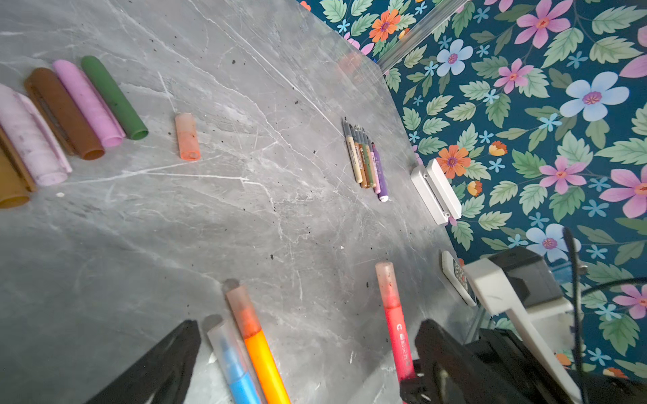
Question: How far left or right should I steer the arm to line up with the small translucent orange cap at (385, 270)? A rough figure will do. Write numbers in words.
Answer: three inches right

Question: Along the line the hand is pointing, how far ahead of the fingertips does the small translucent orange cap at (385, 270) lie? A rough figure will do. Write numbers in words.
Answer: four inches

